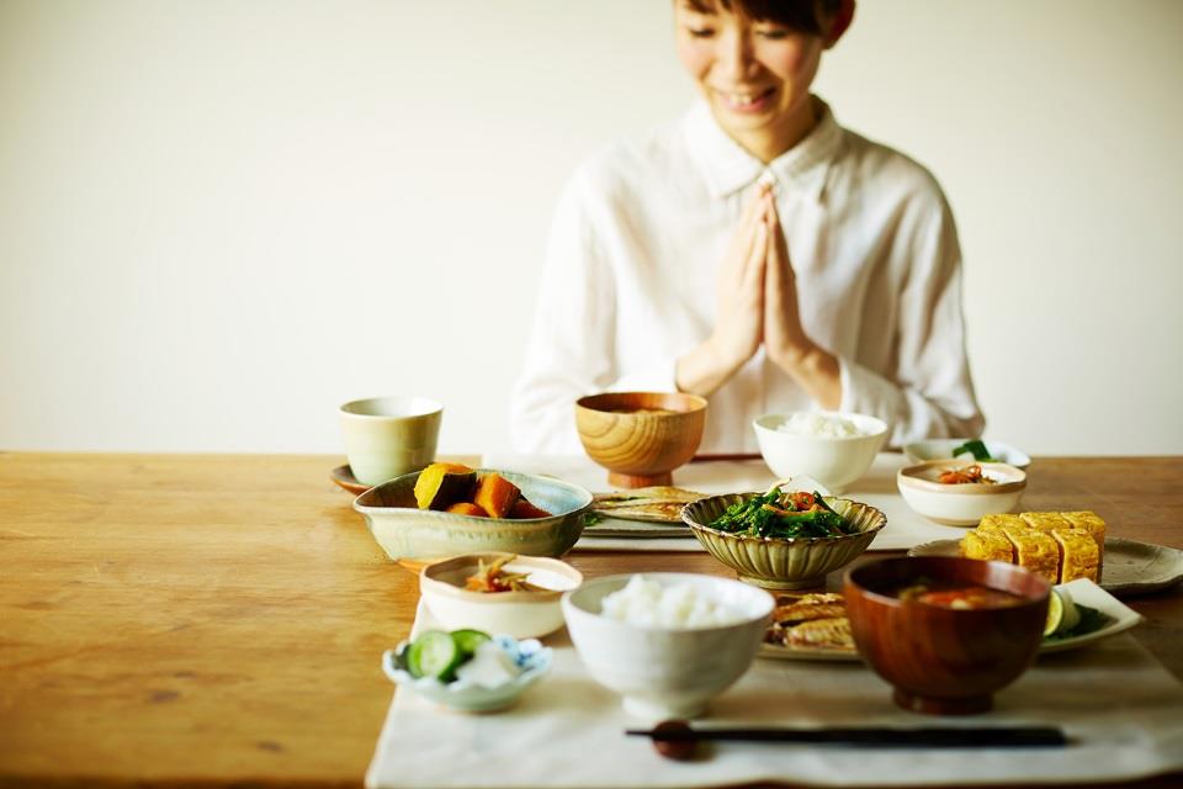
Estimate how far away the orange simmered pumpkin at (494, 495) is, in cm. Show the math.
Edges: (478, 485), (515, 506)
True size ≈ 4.9 cm
Size in the image = √((515 − 478)² + (506 − 485)²) = 43 px
Focal length ≈ 1220 px
Distance = focal length × true size / size in the image = 1220 × 4.9 / 43 = 139.0 cm
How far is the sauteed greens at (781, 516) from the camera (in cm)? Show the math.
Edges: (708, 525), (854, 530)
True size ≈ 16.3 cm
Size in the image = √((854 − 708)² + (530 − 525)²) = 146 px
Distance = focal length × true size / size in the image = 1220 × 16.3 / 146 = 136.2 cm
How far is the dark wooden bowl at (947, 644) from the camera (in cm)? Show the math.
Edges: (842, 592), (1052, 592)
True size ≈ 16.7 cm
Size in the image = 1052 − 842 = 210 px
Distance = focal length × true size / size in the image = 1220 × 16.7 / 210 = 97.0 cm
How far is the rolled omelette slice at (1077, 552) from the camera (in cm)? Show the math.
Edges: (1073, 528), (1073, 580)
True size ≈ 5.5 cm
Size in the image = 580 − 528 = 52 px
Distance = focal length × true size / size in the image = 1220 × 5.5 / 52 = 129.0 cm
